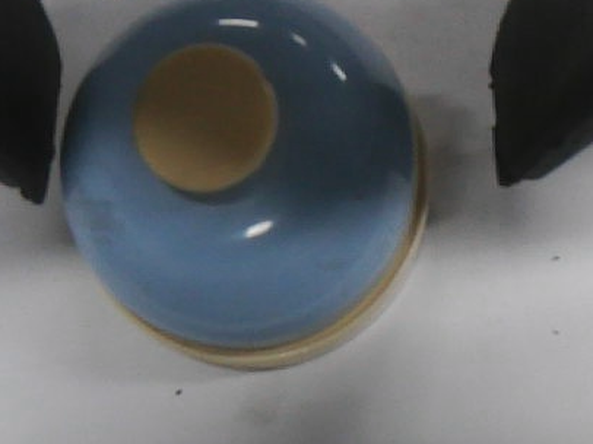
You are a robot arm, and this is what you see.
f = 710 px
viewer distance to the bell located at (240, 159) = 3.9 inches
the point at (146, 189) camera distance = 4.1 inches
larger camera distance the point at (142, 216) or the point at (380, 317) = the point at (380, 317)
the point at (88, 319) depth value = 5.5 inches
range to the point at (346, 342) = 5.3 inches
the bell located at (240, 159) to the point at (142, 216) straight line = 0.7 inches
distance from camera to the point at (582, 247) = 5.3 inches
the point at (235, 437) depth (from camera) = 5.2 inches
